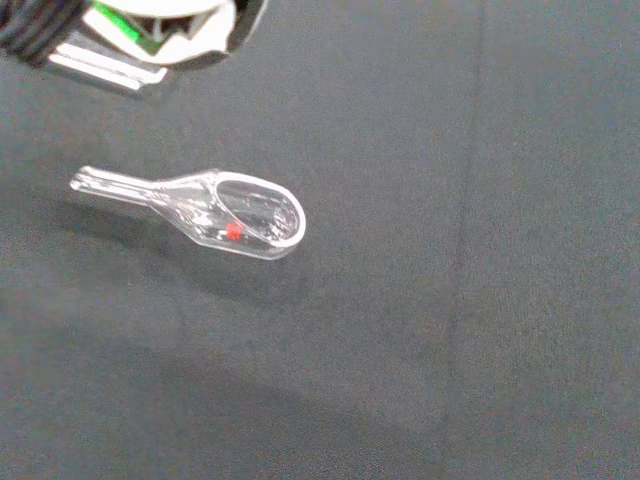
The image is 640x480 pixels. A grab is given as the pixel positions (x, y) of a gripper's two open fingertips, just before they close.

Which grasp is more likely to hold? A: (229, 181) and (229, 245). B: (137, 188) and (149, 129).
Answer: A

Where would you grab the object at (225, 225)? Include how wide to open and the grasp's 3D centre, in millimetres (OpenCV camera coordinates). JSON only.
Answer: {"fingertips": [[194, 261], [204, 167]], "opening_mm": 55, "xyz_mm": [-59, -14, 291]}

